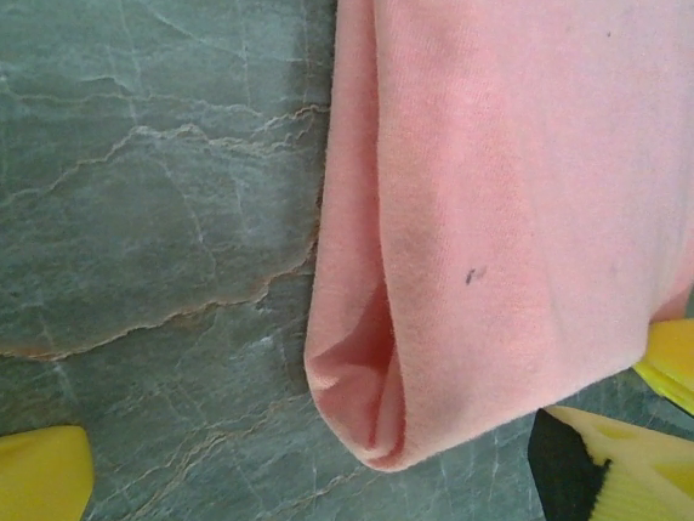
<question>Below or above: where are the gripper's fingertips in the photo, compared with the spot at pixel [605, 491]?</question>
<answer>above</answer>
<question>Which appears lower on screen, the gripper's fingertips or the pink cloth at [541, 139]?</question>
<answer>the gripper's fingertips</answer>
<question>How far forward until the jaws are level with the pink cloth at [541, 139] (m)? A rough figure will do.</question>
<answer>0.05 m</answer>
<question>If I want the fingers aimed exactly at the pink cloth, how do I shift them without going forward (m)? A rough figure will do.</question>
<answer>right by 0.06 m, then up by 0.05 m</answer>
